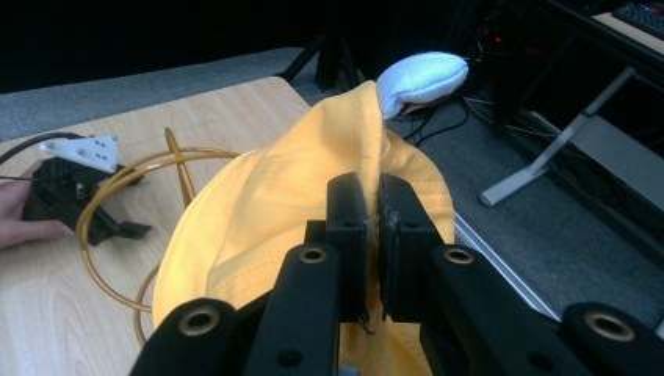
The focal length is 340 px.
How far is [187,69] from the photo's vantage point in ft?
5.11

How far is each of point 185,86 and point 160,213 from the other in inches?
46.23

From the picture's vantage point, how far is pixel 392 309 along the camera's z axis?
0.08 metres

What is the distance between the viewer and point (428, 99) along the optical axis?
0.419ft

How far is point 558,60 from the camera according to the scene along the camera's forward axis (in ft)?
4.28

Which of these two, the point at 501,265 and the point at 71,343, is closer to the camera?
the point at 71,343

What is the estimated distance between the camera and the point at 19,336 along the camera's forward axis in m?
0.36

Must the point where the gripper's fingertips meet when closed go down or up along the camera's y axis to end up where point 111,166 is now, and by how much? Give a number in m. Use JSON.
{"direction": "up", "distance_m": 0.030}

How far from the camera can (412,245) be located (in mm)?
77

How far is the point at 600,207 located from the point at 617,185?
249 mm

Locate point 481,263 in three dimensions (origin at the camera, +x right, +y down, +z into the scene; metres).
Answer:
(0.030, 0.015, 0.068)

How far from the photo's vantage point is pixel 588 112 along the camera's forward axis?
52.34 inches

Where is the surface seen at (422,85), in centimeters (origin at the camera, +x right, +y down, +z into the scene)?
(3.3, -3.7, 12.4)

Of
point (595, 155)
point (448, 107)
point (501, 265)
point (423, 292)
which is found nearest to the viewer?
point (423, 292)

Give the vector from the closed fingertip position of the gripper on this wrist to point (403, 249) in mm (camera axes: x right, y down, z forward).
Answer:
(7, 8, -35)

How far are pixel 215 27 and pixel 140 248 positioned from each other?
132.9cm

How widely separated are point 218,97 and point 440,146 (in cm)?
125.3

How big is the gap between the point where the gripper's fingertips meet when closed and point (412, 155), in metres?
0.06

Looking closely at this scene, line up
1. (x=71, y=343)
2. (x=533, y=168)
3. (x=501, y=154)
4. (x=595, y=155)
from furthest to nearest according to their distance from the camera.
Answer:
(x=501, y=154)
(x=533, y=168)
(x=595, y=155)
(x=71, y=343)

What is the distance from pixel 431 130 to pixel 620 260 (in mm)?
971

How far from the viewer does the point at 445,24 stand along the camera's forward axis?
128.2 cm

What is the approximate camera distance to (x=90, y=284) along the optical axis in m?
0.41

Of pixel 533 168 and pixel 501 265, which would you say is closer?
pixel 501 265

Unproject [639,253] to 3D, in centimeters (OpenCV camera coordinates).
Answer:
(132.7, 28.2, 145.5)

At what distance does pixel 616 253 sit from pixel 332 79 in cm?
149.5

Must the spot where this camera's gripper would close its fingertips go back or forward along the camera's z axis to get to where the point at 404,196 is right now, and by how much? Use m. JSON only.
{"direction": "back", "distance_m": 0.019}

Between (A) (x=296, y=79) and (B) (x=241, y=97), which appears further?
(A) (x=296, y=79)
